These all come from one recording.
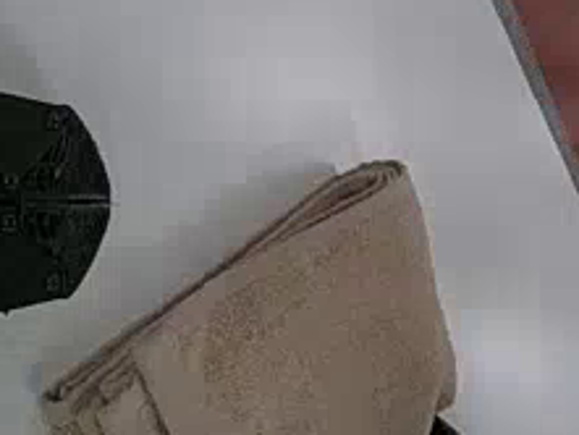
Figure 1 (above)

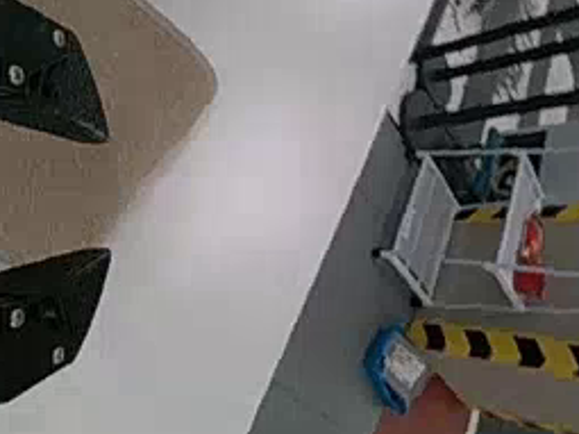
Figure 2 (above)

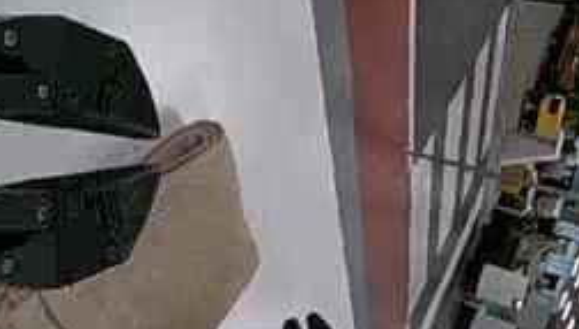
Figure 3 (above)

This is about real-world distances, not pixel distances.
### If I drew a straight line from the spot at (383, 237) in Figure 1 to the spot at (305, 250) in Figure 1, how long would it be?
5.4cm

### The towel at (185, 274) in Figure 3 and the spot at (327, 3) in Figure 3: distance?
196.1cm

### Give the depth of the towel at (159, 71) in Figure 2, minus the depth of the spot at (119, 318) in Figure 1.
6.7cm

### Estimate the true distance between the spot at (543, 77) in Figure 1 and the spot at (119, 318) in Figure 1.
252.5cm

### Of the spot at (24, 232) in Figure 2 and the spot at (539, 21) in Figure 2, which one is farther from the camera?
the spot at (539, 21) in Figure 2

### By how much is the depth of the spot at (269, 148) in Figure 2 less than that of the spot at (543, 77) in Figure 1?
195.2cm

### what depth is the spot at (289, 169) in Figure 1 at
29.8cm

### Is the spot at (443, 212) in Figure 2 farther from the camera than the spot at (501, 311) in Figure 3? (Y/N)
N

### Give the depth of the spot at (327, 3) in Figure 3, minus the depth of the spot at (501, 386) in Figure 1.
169.6cm

